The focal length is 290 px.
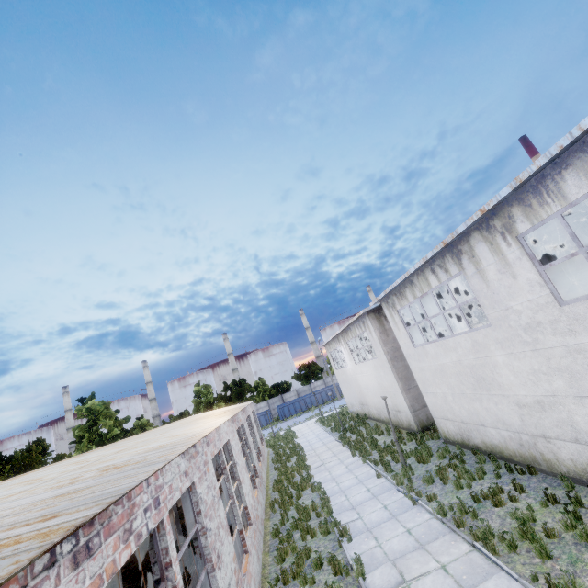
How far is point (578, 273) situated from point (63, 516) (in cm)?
2579

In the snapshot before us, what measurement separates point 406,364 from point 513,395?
9061 mm

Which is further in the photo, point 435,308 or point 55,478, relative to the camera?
point 435,308

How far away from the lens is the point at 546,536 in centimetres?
709

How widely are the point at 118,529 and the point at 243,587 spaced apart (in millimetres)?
6204

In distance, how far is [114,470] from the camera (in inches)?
210

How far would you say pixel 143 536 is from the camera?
398 cm

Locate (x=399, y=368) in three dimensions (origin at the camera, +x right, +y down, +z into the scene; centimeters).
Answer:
(668, 476, 1867)

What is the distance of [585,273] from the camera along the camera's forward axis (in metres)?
18.6

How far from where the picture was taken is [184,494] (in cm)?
643

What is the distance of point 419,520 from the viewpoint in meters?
9.61

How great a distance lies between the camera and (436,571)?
24.1ft

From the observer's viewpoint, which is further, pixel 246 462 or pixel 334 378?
pixel 334 378

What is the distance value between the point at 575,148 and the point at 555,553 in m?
8.91

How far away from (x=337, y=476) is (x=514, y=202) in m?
15.2

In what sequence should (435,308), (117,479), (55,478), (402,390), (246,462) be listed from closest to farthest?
1. (117,479)
2. (55,478)
3. (246,462)
4. (435,308)
5. (402,390)

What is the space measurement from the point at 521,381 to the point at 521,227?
4.93 meters

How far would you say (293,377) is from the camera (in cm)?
6175

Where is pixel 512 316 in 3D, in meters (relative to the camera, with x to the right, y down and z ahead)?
(6.59, 0.68, 8.88)

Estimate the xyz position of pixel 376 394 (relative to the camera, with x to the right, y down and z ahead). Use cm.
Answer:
(638, 780, 2280)

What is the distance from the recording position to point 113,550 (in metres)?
3.31

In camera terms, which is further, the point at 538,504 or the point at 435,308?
the point at 435,308

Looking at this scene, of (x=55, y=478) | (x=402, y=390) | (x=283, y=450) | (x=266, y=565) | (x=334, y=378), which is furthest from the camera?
(x=334, y=378)
